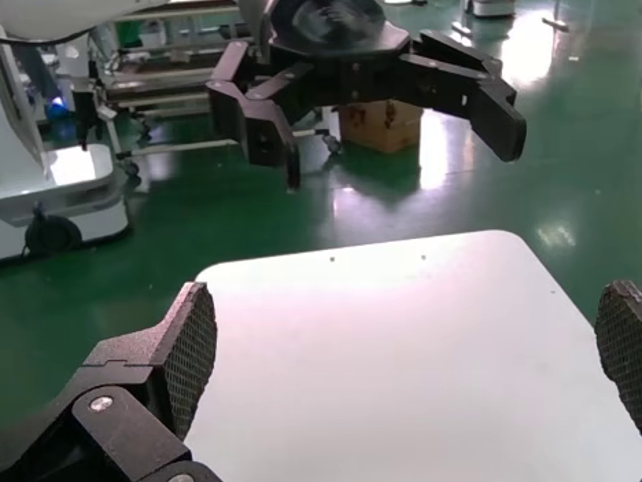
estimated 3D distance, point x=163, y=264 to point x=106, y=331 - 0.44 m.
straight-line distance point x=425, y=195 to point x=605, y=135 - 1.31 m.
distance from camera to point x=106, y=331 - 2.13 m.
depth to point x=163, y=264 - 2.50 m.
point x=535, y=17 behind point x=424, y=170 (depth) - 3.03 m.
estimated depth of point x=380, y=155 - 3.32 m.
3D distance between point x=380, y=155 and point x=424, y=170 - 0.31 m.
